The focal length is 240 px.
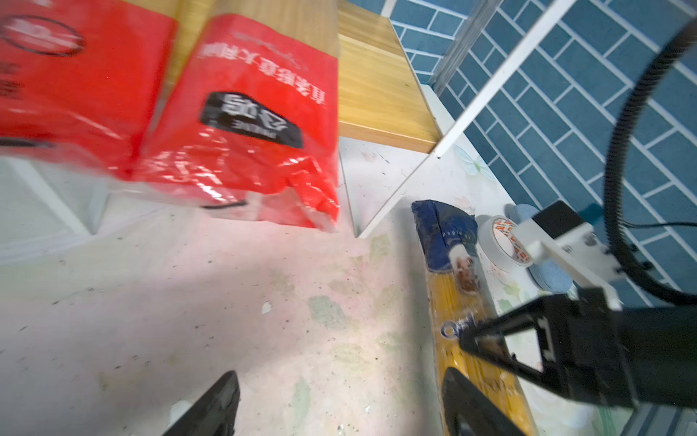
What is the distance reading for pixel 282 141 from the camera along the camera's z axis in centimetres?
10.3

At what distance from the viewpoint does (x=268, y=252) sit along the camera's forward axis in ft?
0.92

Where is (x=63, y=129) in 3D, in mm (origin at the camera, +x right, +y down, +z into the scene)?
(-96, -34, 84)

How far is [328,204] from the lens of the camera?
11.1 centimetres

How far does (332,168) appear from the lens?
11.7 cm

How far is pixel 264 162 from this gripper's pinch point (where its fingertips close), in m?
0.08

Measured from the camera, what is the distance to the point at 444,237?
296 mm

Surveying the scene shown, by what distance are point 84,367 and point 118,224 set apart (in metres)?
0.12

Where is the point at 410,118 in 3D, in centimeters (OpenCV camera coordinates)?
(5.8, -8.9, 20.3)

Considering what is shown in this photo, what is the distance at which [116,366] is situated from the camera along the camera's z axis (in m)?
0.20

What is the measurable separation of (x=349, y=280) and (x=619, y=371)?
0.720 feet

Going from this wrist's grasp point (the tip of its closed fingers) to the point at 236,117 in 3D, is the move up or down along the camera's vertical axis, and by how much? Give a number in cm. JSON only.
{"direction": "up", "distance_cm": 9.5}

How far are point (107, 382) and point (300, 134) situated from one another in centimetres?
23.4

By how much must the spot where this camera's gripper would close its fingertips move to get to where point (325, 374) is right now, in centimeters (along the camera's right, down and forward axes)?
(-1.5, 8.1, 14.8)

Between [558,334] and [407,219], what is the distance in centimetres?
22.4

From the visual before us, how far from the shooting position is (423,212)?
326mm

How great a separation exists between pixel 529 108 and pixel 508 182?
147 mm

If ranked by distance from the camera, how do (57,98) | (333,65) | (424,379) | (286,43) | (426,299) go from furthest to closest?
1. (426,299)
2. (424,379)
3. (333,65)
4. (286,43)
5. (57,98)

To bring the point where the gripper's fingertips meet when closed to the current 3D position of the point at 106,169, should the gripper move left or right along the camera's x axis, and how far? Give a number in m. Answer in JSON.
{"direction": "left", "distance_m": 0.088}

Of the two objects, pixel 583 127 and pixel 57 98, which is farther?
pixel 583 127

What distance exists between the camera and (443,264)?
27.9 cm

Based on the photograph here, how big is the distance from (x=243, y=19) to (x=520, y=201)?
2.078ft

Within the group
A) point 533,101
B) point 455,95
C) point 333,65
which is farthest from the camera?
point 455,95

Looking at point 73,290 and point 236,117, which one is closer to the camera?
point 236,117

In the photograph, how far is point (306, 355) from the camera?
0.24 metres

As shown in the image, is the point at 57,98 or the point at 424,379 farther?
the point at 424,379

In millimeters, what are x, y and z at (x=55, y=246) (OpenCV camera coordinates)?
(-252, 10, 215)
